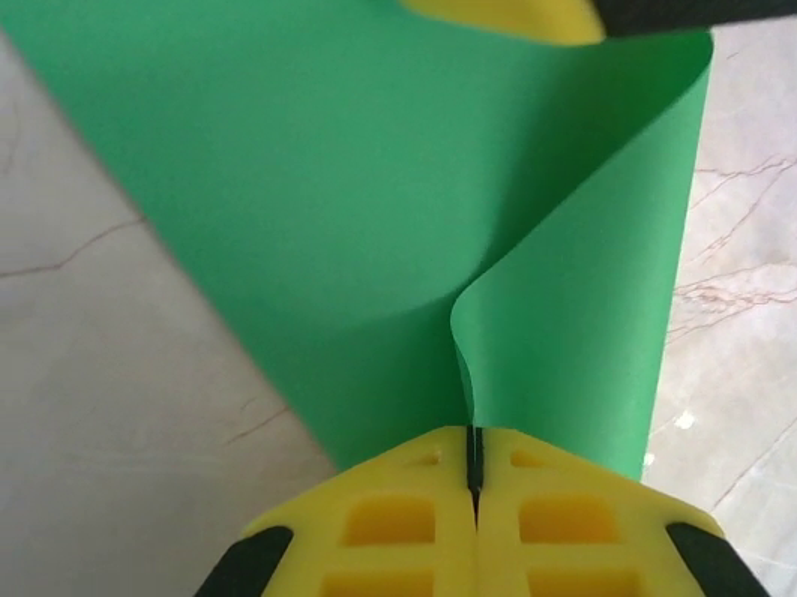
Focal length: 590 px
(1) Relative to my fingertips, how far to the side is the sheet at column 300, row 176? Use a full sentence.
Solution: Measured left/right from the fingertips, the sheet at column 300, row 176 sits 2.5 cm left.
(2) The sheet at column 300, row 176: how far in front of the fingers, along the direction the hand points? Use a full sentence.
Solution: The forward offset of the sheet at column 300, row 176 from the gripper's fingertips along the approach axis is 1.0 cm.
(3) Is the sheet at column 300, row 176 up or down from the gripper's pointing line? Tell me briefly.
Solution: Move up.
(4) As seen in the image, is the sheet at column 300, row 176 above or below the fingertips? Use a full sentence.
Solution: The sheet at column 300, row 176 appears above the fingertips in the image.
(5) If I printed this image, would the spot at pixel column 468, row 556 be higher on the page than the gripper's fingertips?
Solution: No.
